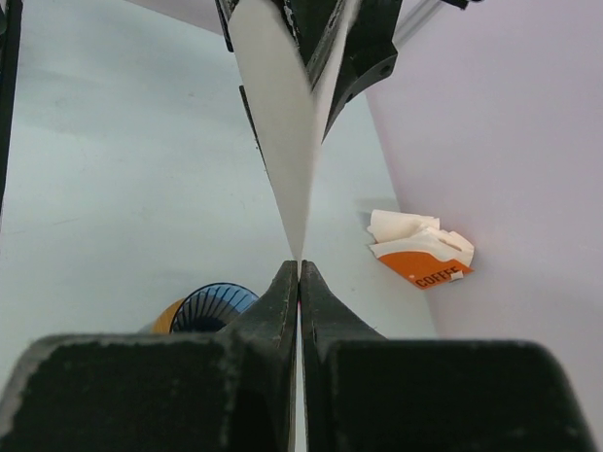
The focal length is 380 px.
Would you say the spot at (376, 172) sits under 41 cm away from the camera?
No
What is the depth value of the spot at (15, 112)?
Approximately 47.8 cm
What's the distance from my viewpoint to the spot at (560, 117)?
Approximately 61.2 cm
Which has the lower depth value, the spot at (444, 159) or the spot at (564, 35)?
The spot at (564, 35)
